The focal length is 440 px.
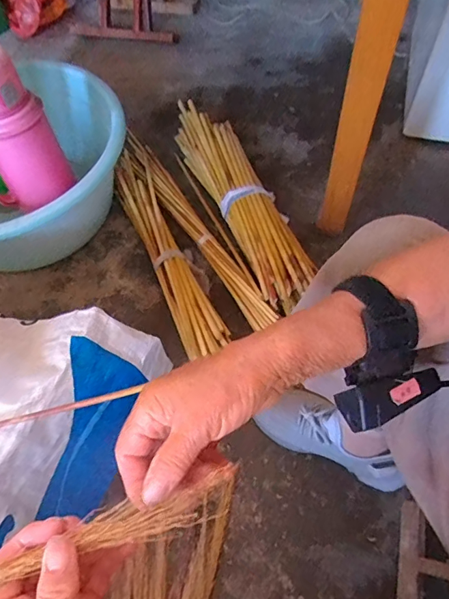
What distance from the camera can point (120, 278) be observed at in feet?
2.83

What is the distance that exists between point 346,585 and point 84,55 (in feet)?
4.32

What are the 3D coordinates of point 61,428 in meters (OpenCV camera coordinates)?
(-0.172, 0.136, 0.468)

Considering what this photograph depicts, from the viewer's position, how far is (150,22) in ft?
3.90

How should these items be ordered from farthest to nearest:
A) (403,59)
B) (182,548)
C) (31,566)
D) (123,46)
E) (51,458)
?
(123,46), (403,59), (182,548), (51,458), (31,566)

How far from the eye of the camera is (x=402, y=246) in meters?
0.35

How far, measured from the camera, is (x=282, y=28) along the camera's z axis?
3.897 feet

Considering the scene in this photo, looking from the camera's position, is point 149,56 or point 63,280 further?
point 149,56

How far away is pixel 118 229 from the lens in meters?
0.91

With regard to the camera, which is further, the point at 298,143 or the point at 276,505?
the point at 298,143

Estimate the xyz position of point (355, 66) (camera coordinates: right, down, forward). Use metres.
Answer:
(0.177, -0.316, 0.600)

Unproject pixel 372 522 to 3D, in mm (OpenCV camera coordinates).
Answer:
(205, 310, 614)

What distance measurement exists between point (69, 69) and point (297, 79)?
537mm

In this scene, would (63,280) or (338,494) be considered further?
(63,280)

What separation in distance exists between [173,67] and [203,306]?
74.5 centimetres

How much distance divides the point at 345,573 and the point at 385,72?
0.68 meters

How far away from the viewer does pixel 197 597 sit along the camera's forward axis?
0.58 m

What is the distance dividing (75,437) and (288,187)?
670 millimetres

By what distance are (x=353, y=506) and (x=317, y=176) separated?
63.1cm

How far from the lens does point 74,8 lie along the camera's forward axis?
1291 mm

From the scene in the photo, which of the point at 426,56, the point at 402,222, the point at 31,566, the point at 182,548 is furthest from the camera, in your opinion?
the point at 426,56

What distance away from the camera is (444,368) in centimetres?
36.1

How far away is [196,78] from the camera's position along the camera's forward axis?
1150 mm
